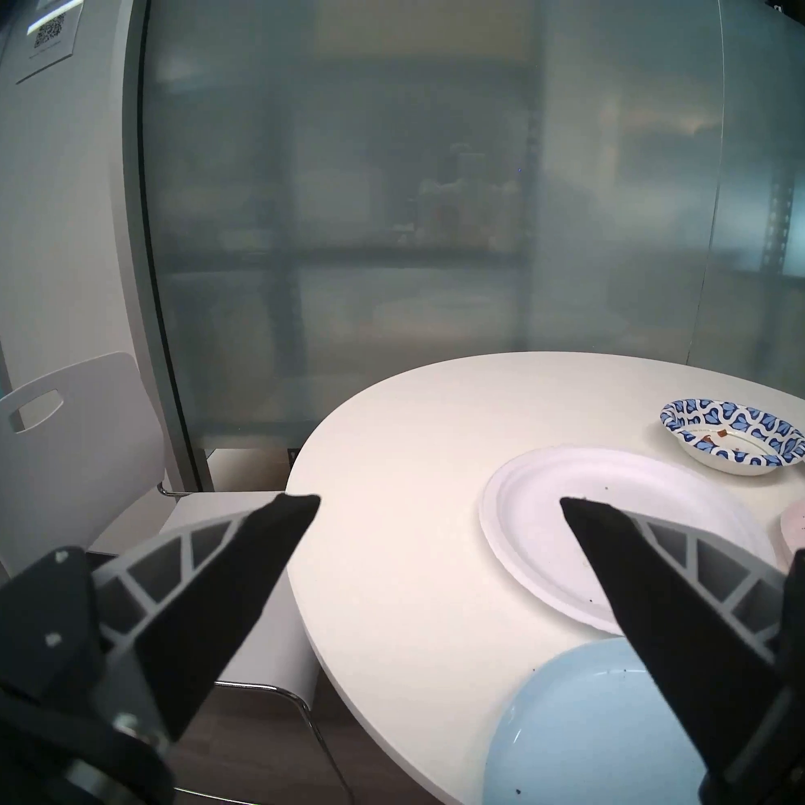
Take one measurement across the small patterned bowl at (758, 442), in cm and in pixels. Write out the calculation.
True size ≈ 16.9 cm
Opposite edges: (660, 420), (804, 456)
Size in the image = √((804 − 660)² + (456 − 420)²) = 148 px
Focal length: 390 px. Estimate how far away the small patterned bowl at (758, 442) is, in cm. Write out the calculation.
Depth = focal length × true size ÷ size in the image = 390 × 16.9 ÷ 148 = 44.5 cm
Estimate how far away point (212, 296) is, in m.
0.89
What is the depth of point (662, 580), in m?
0.07
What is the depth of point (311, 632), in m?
0.25
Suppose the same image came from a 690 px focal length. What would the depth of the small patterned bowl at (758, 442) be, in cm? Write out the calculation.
Depth = focal length × true size ÷ size in the image = 690 × 16.9 ÷ 148 = 78.8 cm
